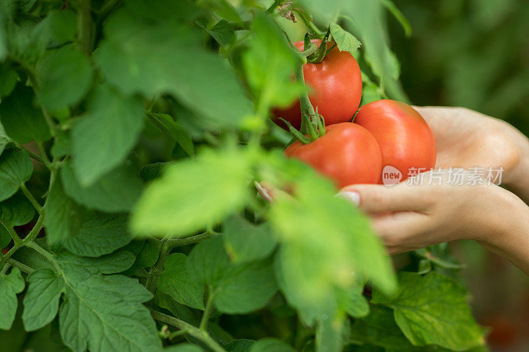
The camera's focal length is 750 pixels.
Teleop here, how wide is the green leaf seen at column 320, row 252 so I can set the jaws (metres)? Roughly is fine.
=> roughly 0.05 m
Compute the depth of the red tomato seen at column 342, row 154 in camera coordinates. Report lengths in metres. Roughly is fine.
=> roughly 0.52 m
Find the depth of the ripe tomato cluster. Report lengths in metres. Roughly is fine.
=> roughly 0.54 m
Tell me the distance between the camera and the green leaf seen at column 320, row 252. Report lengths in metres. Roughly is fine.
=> roughly 0.35 m
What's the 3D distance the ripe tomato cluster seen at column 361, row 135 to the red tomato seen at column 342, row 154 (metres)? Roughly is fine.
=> roughly 0.03 m
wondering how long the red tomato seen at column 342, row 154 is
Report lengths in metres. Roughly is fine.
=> roughly 0.07 m
